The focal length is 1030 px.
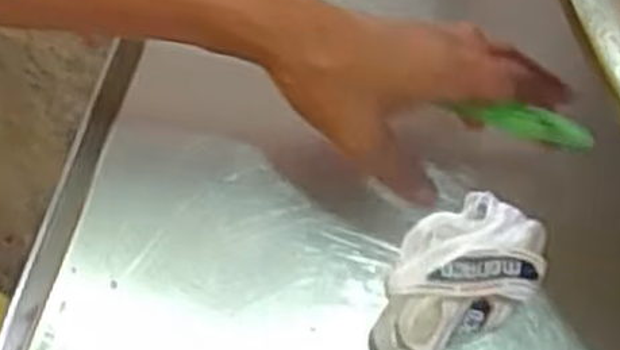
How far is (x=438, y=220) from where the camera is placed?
1.964 feet

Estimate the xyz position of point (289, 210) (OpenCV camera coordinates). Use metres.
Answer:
(-0.012, 0.020, 0.617)

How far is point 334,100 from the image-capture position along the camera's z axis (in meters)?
0.486

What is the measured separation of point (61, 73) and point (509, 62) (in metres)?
1.088

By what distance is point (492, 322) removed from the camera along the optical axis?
0.575 metres

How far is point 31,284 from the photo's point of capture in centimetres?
59.4

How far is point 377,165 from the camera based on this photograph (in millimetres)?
525

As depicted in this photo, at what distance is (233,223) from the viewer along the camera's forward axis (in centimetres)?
61.4

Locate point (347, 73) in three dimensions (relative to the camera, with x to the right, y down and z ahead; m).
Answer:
(0.017, -0.047, 0.483)

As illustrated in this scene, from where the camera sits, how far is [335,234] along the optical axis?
613 mm

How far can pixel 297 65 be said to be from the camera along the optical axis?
47.9 centimetres

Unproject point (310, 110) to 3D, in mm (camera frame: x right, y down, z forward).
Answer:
(0, -31, 492)

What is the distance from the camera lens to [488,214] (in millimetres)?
596
